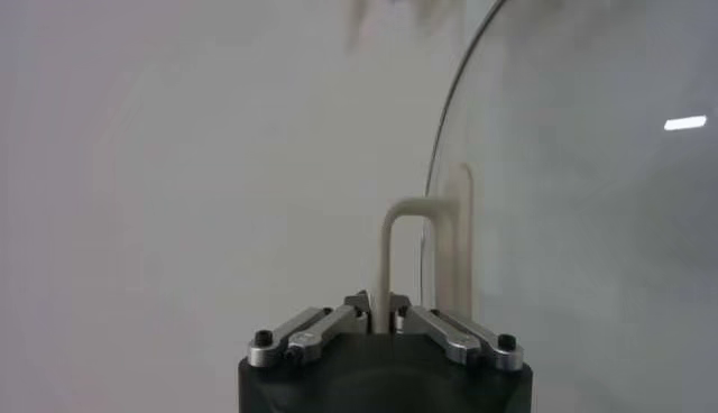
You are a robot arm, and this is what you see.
The point at (8, 141) has a depth from the camera of 55.6 centimeters.
The point at (17, 144) is at a depth of 55.5 centimeters.
The point at (17, 144) and the point at (17, 292) sit about 22.6 centimeters from each other.
